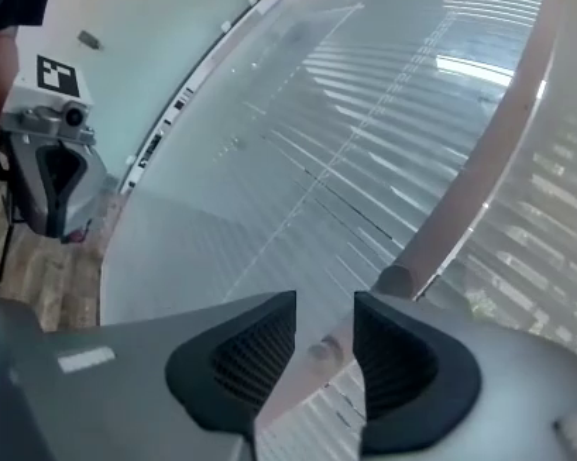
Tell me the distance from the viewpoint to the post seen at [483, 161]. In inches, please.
5.7 in
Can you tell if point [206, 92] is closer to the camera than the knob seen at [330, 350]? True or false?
false
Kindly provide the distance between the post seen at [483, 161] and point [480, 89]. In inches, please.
4.4 in
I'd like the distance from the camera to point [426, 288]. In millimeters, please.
162 mm
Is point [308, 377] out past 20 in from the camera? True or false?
false
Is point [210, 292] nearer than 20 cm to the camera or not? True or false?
false
